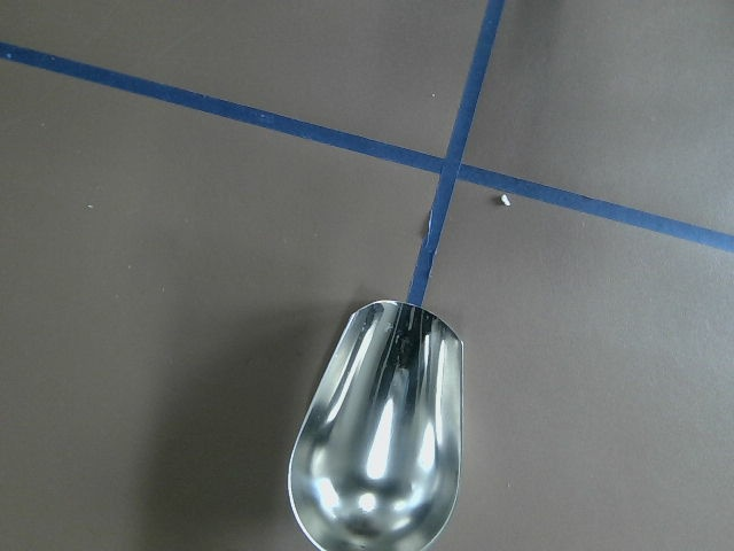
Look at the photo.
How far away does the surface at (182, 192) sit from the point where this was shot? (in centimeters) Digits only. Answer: 33.7
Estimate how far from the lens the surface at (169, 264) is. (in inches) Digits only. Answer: 13.3
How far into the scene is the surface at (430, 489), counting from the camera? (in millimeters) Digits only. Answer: 317
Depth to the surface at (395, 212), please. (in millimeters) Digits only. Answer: 339
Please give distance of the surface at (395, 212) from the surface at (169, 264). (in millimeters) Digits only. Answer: 148
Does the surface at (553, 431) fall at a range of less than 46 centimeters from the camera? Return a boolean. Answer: true
